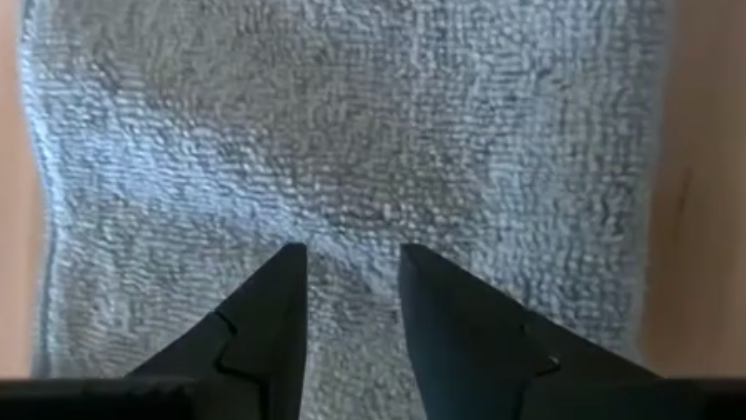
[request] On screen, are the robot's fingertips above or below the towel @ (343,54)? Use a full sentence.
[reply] In the image, the robot's fingertips are below the towel @ (343,54).
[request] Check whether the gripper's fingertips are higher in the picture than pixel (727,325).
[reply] Yes.
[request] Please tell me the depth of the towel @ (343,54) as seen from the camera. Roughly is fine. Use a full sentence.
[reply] The distance between the camera and the towel comes out to 129 mm.
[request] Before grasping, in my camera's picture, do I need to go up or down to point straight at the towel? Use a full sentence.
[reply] Going by the hand-eye camera, the hand must shift toward the towel up.
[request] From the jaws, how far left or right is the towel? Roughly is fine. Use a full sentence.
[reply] To line the gripper up with the towel, it needs to move 3 mm to the left.
